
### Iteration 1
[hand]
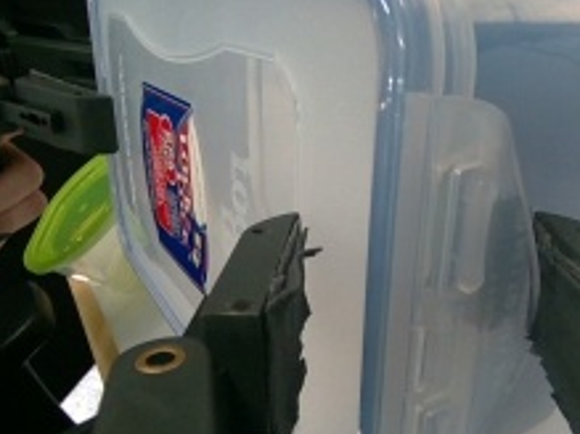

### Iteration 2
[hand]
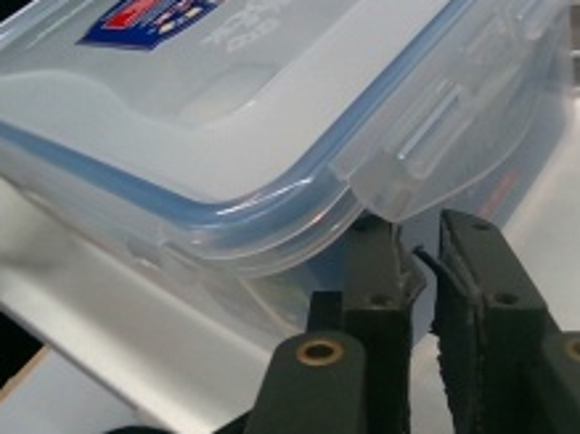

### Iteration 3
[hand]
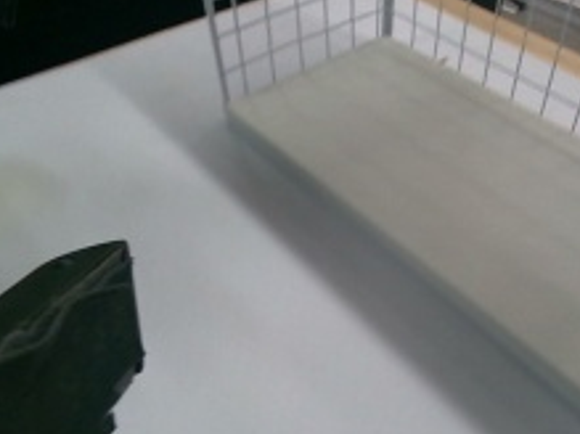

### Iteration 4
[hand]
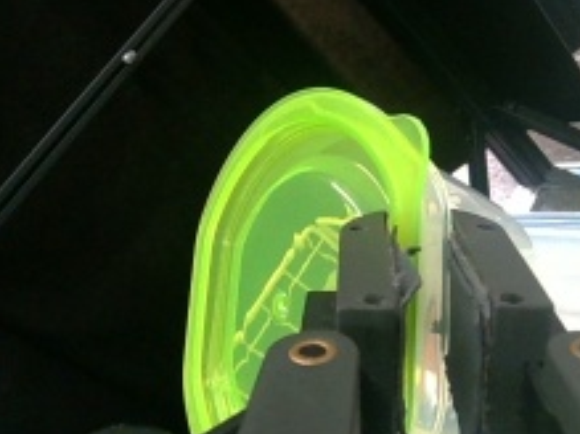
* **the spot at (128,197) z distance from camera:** 46.2 inches
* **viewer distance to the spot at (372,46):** 53.9 inches
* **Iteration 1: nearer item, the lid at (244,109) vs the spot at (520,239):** the spot at (520,239)
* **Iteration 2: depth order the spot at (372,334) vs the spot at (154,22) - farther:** the spot at (154,22)
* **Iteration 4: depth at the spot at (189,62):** 46.6 inches
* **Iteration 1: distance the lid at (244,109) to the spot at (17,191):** 7.6 inches
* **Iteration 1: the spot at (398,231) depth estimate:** 3.3 inches
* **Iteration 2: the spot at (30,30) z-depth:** 8.6 inches
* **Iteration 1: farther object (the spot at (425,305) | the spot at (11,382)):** the spot at (11,382)
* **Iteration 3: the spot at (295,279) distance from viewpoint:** 12.3 inches
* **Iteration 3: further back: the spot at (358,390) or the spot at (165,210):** the spot at (165,210)
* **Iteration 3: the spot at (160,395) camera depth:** 10.8 inches
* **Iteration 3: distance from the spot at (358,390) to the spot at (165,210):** 6.6 inches
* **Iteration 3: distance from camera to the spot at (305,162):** 14.0 inches
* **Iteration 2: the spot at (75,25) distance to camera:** 8.0 inches
